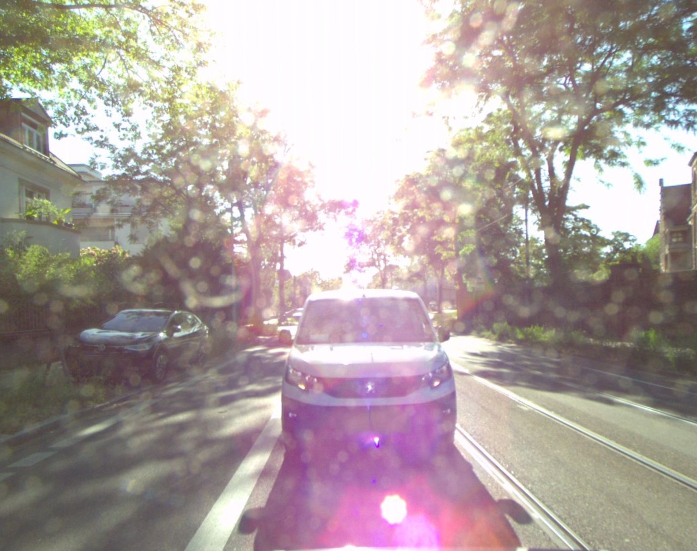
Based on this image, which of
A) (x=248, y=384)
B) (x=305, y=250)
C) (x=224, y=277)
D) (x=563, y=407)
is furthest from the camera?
(x=305, y=250)

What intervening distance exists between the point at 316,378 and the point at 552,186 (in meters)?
13.5

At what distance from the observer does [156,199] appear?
16749 mm

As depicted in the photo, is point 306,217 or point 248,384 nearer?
point 248,384

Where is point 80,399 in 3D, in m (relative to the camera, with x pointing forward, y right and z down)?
(7.89, -4.45, 2.07)

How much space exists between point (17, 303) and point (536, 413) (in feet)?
41.6

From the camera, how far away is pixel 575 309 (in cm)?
2074

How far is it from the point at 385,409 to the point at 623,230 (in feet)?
275

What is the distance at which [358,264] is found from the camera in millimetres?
71469

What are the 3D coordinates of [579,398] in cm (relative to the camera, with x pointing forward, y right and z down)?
(823, 413, 220)

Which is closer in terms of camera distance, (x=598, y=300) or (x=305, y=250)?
(x=598, y=300)

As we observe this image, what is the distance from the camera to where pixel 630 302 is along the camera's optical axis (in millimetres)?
16662

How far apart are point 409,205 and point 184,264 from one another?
14146mm

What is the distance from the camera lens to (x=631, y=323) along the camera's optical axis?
16589mm

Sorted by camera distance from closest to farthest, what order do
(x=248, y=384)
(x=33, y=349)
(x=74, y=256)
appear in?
1. (x=248, y=384)
2. (x=33, y=349)
3. (x=74, y=256)

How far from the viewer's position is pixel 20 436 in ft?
20.3

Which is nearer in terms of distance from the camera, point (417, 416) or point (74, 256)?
point (417, 416)

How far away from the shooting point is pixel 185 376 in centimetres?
1220

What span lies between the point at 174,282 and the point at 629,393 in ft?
79.5

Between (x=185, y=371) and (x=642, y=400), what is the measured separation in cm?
1098

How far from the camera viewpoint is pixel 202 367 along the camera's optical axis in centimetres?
1309

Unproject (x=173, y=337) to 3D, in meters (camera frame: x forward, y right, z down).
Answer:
(10.97, -4.03, 1.45)

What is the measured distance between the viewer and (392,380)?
4.36 m
